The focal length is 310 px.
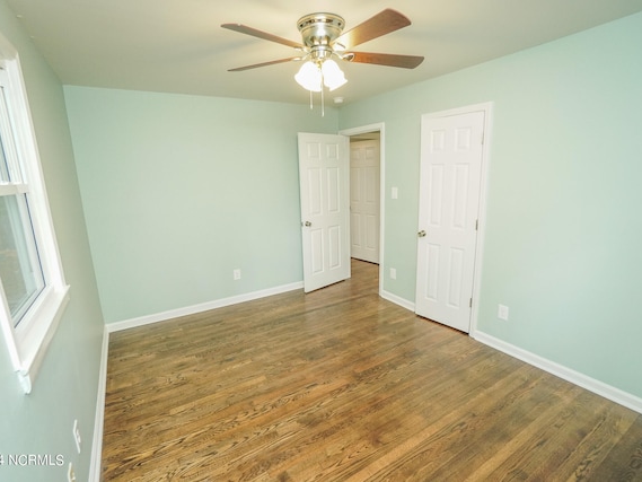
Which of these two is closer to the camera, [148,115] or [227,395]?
[227,395]

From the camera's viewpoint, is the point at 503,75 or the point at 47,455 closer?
the point at 47,455

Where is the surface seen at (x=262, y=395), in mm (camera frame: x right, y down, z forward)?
(-419, 1107, 2248)

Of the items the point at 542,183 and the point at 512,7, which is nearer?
the point at 512,7

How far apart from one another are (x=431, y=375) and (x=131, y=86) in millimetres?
3630

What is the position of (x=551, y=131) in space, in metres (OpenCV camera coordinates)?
(1.65, -0.78, 2.23)

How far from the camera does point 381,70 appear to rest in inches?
105

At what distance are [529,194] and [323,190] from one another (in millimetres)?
2387

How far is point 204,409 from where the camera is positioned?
2131 mm

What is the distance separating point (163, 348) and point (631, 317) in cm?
360

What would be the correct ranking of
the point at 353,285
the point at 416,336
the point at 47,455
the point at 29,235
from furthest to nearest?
1. the point at 353,285
2. the point at 416,336
3. the point at 29,235
4. the point at 47,455

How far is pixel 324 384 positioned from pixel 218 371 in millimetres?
876

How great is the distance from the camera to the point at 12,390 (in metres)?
0.89

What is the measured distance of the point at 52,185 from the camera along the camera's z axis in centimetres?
188

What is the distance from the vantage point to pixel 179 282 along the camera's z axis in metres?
3.53

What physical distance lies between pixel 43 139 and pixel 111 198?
135cm

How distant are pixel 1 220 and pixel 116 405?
1505mm

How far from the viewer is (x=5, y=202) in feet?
4.42

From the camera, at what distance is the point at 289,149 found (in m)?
4.02

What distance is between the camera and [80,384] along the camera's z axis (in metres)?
1.71

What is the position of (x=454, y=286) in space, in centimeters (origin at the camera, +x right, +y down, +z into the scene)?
(131, 44, 306)

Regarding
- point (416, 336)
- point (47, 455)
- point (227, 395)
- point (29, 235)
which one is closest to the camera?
point (47, 455)

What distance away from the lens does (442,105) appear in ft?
9.56
